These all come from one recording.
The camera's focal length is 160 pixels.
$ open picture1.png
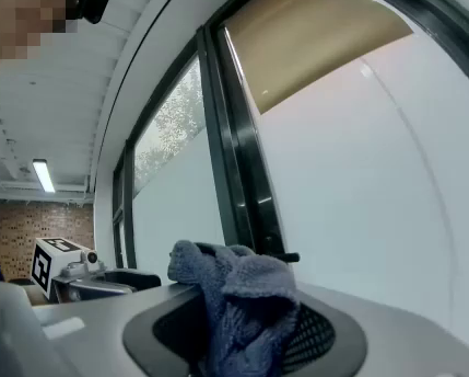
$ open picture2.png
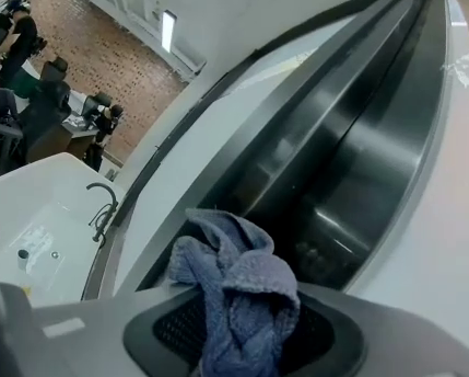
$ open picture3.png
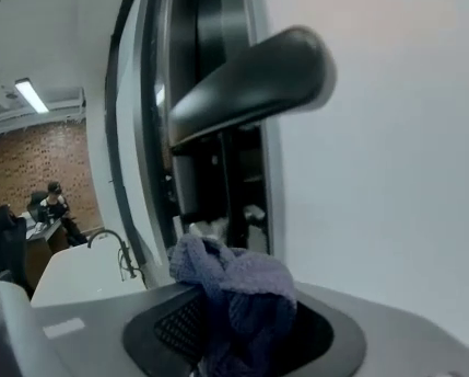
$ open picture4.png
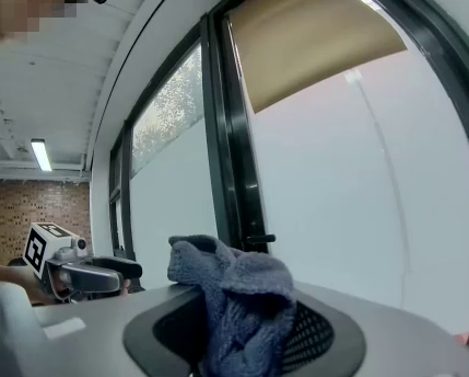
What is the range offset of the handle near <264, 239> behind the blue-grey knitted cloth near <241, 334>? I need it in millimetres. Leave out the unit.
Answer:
432
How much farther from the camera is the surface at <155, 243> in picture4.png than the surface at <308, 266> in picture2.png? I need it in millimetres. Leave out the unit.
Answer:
1126
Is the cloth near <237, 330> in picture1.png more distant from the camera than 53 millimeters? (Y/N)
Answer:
Y
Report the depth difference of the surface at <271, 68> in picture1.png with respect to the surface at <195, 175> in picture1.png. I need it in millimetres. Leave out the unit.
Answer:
-318
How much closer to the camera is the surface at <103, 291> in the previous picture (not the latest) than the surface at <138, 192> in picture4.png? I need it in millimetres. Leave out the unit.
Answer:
473
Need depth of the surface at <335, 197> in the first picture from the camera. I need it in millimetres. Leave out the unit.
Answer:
378
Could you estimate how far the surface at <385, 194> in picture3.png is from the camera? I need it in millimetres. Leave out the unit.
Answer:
73
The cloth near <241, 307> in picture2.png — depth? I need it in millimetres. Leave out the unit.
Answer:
75
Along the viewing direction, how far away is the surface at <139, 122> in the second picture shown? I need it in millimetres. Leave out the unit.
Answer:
3147
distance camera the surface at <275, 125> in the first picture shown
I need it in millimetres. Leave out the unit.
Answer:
521
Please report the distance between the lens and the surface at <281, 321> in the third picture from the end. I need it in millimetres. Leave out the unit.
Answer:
69
